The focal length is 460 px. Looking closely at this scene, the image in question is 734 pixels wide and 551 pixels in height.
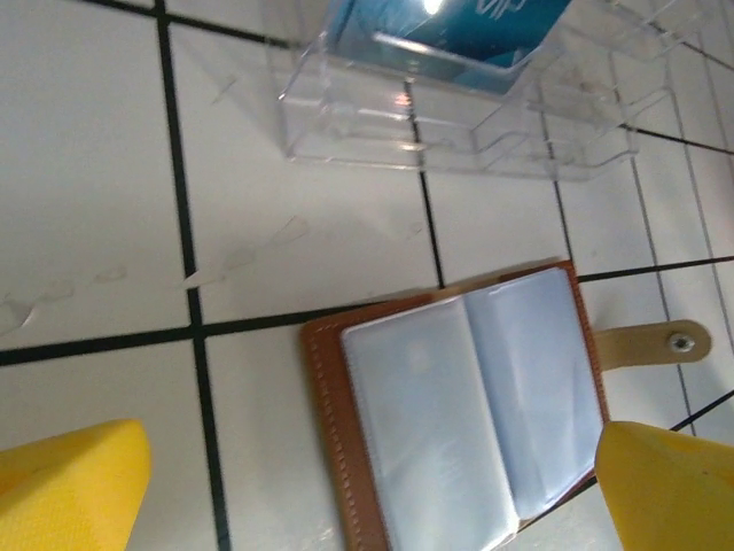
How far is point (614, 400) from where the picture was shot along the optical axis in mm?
244

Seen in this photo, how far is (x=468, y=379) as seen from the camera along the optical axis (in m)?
0.176

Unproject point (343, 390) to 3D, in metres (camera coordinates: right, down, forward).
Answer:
(-0.007, 0.037, 0.149)

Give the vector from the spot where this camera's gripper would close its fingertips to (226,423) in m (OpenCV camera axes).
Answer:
(-0.042, 0.008, 0.038)

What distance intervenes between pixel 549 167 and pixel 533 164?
0.046ft

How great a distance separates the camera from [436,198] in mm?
196

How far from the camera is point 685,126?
0.375 m

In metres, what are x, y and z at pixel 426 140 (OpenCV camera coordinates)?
(0.027, -0.060, 0.197)

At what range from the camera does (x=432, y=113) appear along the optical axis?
0.202m

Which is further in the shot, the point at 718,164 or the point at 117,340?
the point at 718,164

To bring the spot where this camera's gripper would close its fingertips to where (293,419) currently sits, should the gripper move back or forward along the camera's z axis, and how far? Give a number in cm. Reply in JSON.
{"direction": "forward", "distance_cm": 4.9}

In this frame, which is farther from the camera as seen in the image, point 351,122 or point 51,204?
point 351,122

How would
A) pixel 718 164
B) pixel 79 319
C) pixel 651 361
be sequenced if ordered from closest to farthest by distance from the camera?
pixel 79 319
pixel 651 361
pixel 718 164

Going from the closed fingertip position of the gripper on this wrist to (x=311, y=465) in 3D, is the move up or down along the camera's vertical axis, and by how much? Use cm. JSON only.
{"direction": "down", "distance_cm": 2.5}

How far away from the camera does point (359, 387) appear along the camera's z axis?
150 mm

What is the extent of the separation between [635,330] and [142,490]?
0.767 feet

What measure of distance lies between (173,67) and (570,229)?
0.686ft

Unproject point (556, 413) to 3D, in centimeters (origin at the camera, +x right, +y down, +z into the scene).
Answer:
(8.6, 6.1, 20.1)

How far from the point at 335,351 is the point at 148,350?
0.186 feet

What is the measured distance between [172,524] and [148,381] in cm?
3.8

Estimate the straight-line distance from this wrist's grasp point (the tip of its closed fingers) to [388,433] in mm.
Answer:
61

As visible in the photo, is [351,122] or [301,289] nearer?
[301,289]

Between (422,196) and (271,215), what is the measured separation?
0.070m

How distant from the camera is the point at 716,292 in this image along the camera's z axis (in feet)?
1.150

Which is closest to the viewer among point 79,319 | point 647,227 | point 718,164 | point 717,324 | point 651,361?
point 79,319

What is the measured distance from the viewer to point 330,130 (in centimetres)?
17.0

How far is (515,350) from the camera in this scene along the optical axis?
0.635ft
